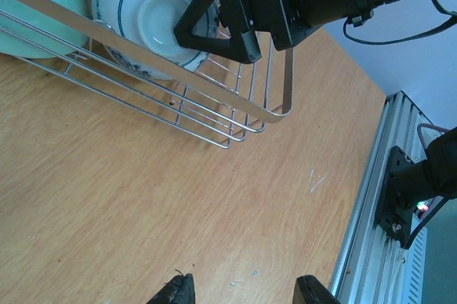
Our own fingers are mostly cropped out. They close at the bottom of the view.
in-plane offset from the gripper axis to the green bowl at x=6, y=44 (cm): 20 to the left and 7 up
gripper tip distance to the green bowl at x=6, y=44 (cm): 29
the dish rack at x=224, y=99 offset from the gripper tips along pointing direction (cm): 20
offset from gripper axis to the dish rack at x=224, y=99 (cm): 2 to the left and 2 up
